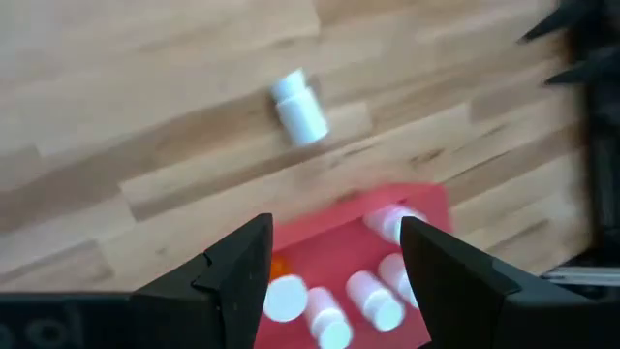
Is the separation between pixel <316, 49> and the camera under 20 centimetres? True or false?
False.
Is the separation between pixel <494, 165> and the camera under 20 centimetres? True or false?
False.
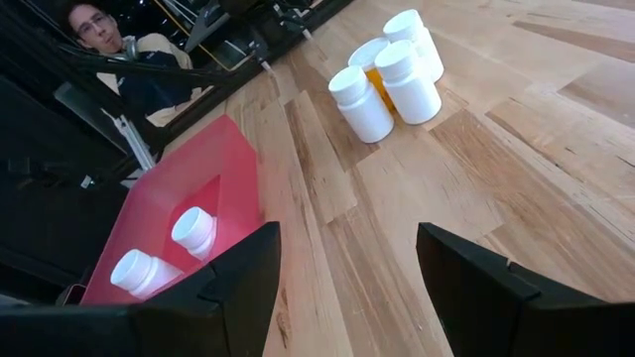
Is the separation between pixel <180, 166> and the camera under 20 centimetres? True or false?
False.
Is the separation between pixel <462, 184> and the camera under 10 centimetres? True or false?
False.
